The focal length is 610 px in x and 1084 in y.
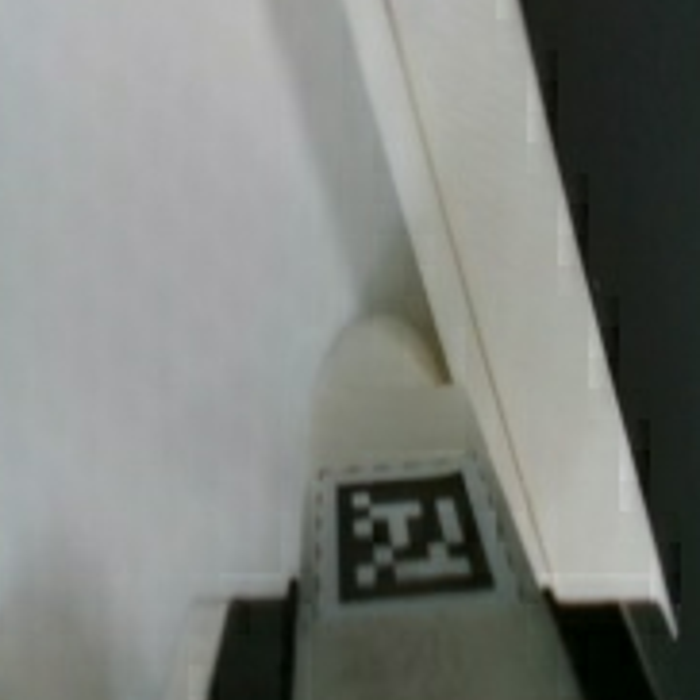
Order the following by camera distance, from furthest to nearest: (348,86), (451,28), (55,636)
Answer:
(55,636) > (348,86) > (451,28)

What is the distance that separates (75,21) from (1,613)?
3.25 inches

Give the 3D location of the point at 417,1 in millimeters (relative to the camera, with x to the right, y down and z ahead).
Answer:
(12, -35, 106)

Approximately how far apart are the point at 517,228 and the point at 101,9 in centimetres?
9.0

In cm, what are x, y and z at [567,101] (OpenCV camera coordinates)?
(5.0, -3.2, 13.6)

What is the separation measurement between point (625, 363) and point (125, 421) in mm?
120

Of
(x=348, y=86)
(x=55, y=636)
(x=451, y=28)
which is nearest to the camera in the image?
(x=451, y=28)

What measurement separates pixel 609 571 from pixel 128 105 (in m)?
0.116

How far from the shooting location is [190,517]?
15.0cm

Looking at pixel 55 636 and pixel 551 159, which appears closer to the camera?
pixel 551 159

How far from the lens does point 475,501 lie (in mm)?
83

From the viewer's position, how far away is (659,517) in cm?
15.3

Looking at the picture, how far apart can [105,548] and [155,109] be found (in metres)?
0.061

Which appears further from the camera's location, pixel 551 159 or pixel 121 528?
pixel 121 528

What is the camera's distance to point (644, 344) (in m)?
0.146

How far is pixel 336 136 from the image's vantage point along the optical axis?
0.443 feet

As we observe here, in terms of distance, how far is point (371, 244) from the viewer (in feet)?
0.457

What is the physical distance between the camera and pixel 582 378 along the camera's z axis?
0.118m

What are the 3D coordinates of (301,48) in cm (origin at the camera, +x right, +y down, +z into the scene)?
(-1.0, -3.7, 13.2)

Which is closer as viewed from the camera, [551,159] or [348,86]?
[551,159]

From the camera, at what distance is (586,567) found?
12.5 cm

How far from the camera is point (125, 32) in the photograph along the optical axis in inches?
5.17

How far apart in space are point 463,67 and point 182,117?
0.063 meters
